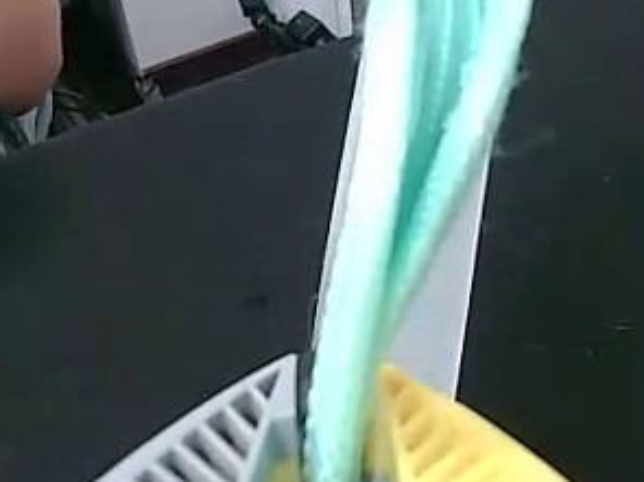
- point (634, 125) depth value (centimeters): 41
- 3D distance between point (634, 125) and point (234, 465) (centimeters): 34
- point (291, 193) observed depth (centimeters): 40
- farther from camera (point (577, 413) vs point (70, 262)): point (70, 262)
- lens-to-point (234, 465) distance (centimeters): 11
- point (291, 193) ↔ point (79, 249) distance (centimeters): 8
